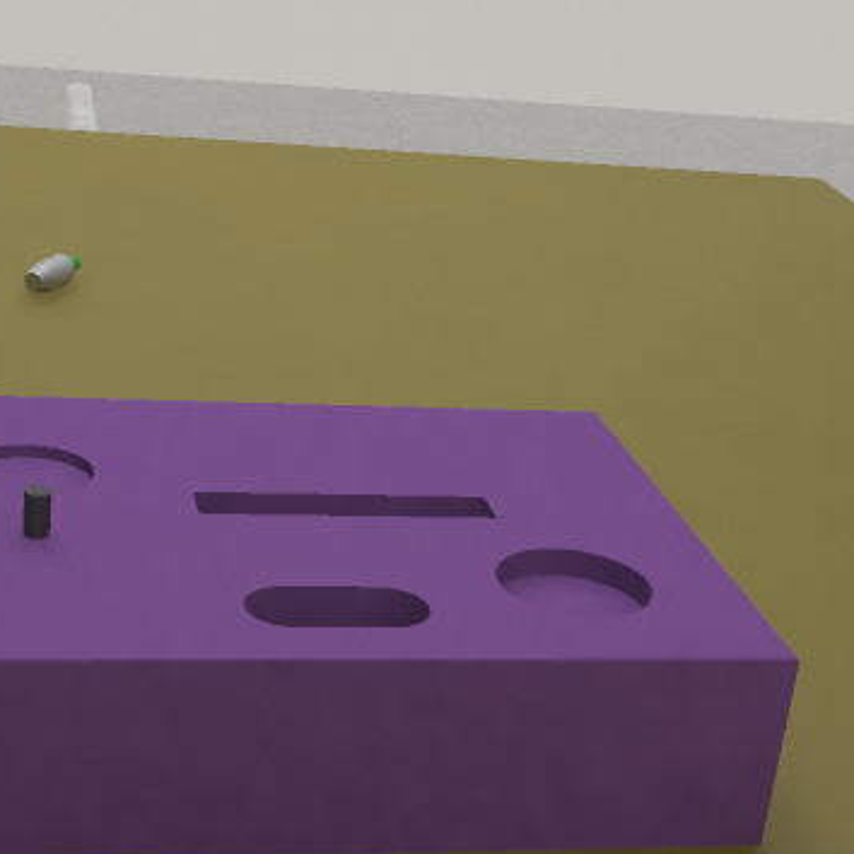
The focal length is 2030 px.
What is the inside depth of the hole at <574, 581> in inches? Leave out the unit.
0.3

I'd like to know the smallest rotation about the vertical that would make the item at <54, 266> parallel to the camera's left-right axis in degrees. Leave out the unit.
70

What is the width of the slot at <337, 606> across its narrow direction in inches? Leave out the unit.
0.8

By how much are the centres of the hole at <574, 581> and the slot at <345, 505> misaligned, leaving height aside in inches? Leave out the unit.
2.4

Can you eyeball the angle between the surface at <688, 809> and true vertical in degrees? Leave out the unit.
0

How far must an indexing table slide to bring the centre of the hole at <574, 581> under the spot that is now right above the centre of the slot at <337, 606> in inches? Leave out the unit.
2.3

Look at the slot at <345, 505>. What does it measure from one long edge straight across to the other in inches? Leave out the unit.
0.5

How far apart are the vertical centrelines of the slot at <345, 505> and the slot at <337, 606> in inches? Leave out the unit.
2.2

